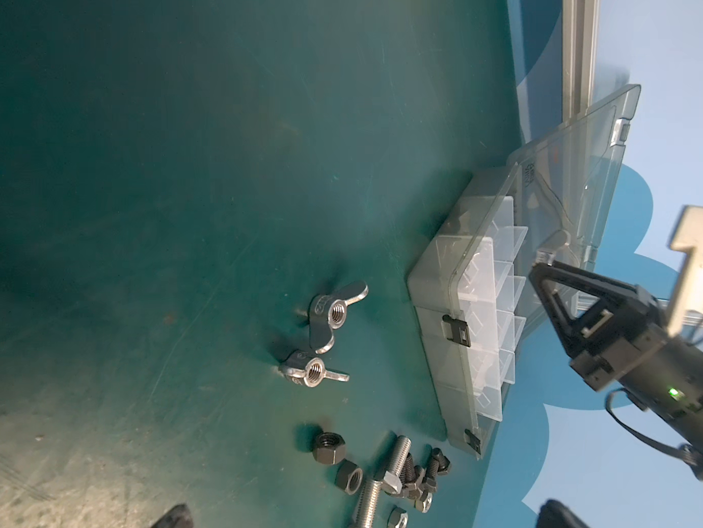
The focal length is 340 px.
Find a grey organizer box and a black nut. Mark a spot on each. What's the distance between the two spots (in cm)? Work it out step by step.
Grey organizer box: at (503, 236), depth ≈ 34.9 cm
Black nut: at (327, 445), depth ≈ 23.0 cm
Offset across the image ≈ 22.6 cm
Depth offset = 34.9 − 23.0 = 11.9 cm
Straight-line distance = √(offset across the image² + depth offset²) = √(22.6² + 11.9²) = 25.5 cm
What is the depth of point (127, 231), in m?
0.126
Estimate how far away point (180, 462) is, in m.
0.158
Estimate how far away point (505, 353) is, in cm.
45.4
